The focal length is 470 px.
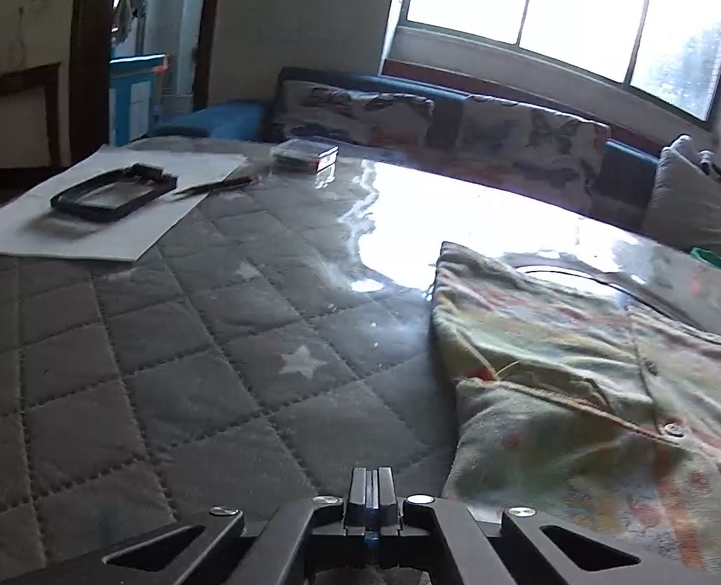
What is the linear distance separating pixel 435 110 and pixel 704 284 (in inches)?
57.81

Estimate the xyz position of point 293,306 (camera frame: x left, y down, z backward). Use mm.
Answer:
(39, 8, -273)

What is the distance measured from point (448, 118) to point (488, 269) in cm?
159.1

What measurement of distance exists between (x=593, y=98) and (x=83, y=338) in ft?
9.082

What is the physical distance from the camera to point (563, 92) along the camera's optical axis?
2.273m

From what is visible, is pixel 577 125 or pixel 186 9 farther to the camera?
pixel 186 9

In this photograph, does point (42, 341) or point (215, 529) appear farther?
point (42, 341)

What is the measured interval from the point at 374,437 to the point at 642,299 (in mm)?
335

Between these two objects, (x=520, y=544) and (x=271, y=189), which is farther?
(x=271, y=189)

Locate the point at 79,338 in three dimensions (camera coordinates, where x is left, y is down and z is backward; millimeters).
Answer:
(153, 19, -220)

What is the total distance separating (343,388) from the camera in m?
0.218

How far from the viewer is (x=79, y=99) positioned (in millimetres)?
2065

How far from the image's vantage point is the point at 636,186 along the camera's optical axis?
1.751 meters

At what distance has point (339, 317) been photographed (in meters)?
0.271

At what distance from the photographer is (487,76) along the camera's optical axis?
2.297m

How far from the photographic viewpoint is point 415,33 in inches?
88.92

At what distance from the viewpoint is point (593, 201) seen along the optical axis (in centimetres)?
177.4

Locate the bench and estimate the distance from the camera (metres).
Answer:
[131, 378], 0.200 metres
